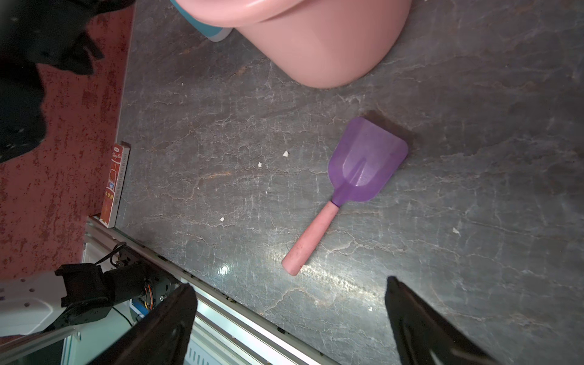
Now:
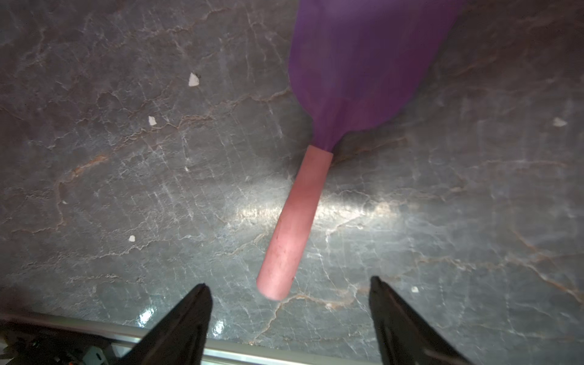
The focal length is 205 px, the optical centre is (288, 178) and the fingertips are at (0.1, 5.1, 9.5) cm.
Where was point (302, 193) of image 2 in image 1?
[319, 222]
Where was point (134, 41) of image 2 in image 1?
[266, 130]
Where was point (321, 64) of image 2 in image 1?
[343, 166]
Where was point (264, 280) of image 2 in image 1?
[287, 260]
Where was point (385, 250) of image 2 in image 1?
[357, 274]
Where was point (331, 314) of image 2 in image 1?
[316, 309]
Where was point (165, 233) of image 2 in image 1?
[241, 222]
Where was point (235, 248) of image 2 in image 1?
[274, 244]
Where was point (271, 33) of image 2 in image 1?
[326, 146]
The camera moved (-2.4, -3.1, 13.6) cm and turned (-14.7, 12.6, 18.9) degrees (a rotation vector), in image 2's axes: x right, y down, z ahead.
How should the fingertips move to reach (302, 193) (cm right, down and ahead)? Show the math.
In image 1: (319, 222)
Lens distortion: small, but non-square pixels can throw off triangulation
Depth by eye ~ 13.1 cm
Right of the camera = (x - centre x) * depth / focal length = (302 - 288) * 13.1 / 205 = 0.9 cm
Down from the camera = (y - centre y) * depth / focal length = (193 - 178) * 13.1 / 205 = 1.0 cm
From the fingertips = (right, down, depth) - fingertips = (0.9, 1.0, 13.1) - (0.1, 5.1, 9.5) = (0.8, -4.1, 3.6) cm
Between the fingers? no
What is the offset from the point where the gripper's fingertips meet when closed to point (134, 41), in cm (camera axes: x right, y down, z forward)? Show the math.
In image 1: (266, 130)
Lens distortion: small, but non-square pixels can throw off triangulation
Depth by eye ~ 14.6 cm
Right of the camera ~ -11.0 cm
Down from the camera ~ -9.1 cm
From the fingertips = (right, down, depth) - fingertips = (-11.0, -9.1, 14.6) - (0.1, 5.1, 9.5) = (-11.1, -14.2, 5.1) cm
Between the fingers? no
